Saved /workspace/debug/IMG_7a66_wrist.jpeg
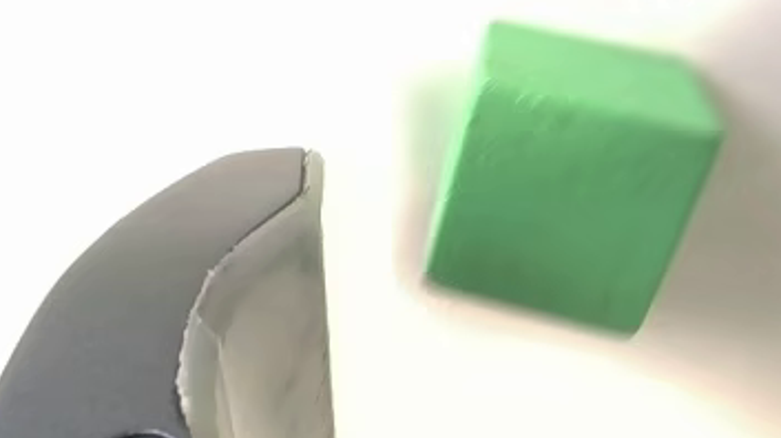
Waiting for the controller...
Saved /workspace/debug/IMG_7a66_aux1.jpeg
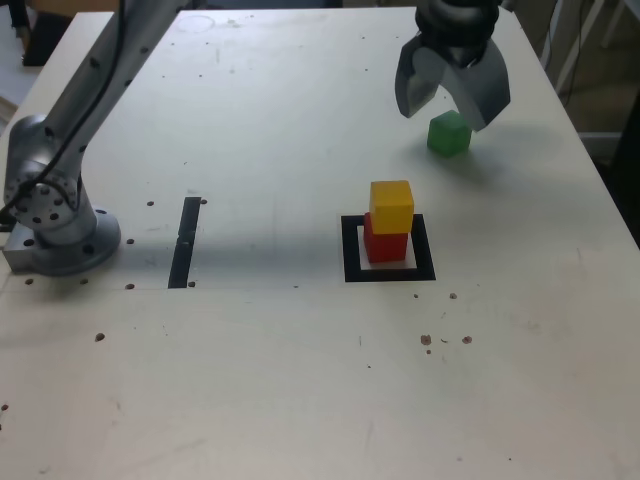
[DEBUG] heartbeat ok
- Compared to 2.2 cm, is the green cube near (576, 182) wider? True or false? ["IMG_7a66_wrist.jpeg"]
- True.
